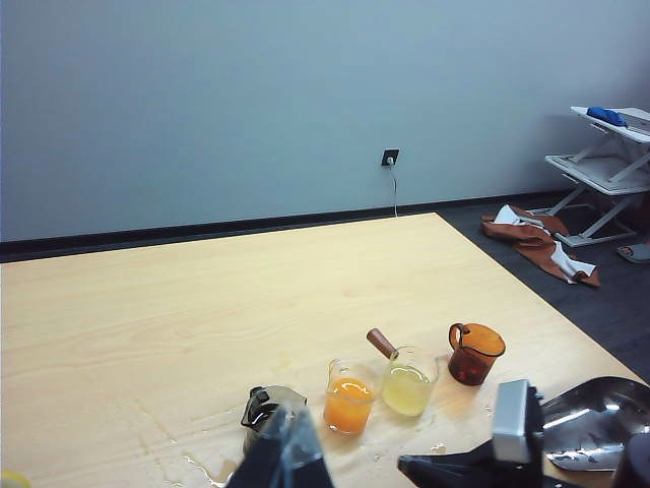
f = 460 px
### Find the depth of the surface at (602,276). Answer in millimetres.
2503mm

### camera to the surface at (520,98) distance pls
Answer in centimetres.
252cm

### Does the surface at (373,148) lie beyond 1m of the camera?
yes

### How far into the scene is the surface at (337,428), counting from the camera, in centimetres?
51cm

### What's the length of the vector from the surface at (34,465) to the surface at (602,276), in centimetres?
270cm

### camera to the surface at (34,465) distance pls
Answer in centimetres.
42cm

